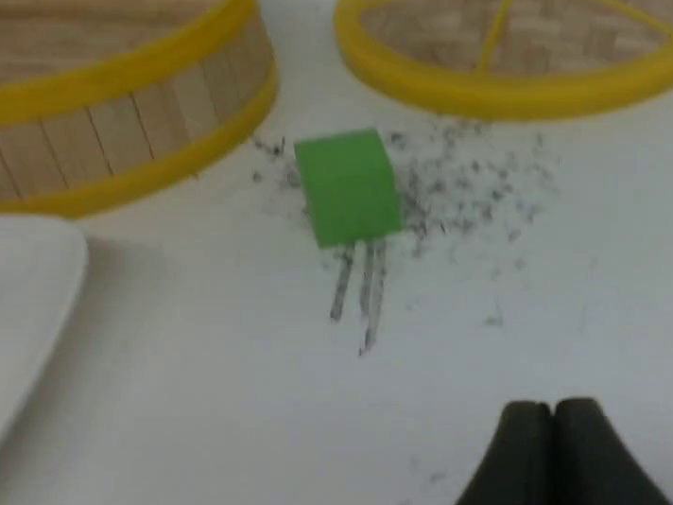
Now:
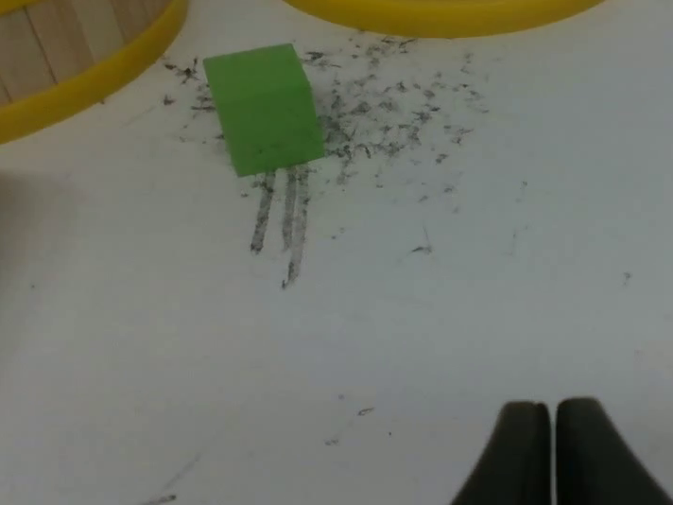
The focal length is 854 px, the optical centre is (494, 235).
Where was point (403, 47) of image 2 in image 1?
[478, 130]
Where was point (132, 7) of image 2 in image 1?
[228, 90]
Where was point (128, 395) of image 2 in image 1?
[210, 454]
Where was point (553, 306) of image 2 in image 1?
[623, 382]
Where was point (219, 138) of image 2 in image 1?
[304, 212]
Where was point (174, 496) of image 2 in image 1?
out of view
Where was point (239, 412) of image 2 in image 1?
[315, 475]
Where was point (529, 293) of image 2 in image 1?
[599, 368]
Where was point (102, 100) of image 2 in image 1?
[196, 176]
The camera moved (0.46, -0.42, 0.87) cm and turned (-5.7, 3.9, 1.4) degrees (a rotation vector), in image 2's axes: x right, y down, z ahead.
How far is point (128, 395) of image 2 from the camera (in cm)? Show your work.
In image 1: (210, 454)
Lens distortion: small
Without the rotation = (210, 454) rotated by (5.7, -3.9, -1.4) degrees = (155, 377)
Shift in x = 155 - 128 = 27 px
Pixels from centre = 155 - 494 = -339 px
Depth = (focal length * move right - pixels from centre * move ahead) / shift = (854 * 0.46 - (-339) * 0.87) / 27 = (392.84 - (-294.93)) / 27 = 687.77 / 27 = 25.5 cm
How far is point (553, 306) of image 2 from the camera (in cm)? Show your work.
In image 1: (623, 382)
Lens distortion: small
Without the rotation = (623, 382) rotated by (5.7, -3.9, -1.4) degrees = (565, 292)
Shift in y = 292 - 306 = -14 px
Pixels from centre = 292 - 235 = 57 px
Depth = (focal length * move down - pixels from centre * move ahead) / shift = (854 * (-0.42) - 57 * 0.87) / (-14) = (-358.68 - 49.59) / (-14) = -408.27 / (-14) = 29.2 cm
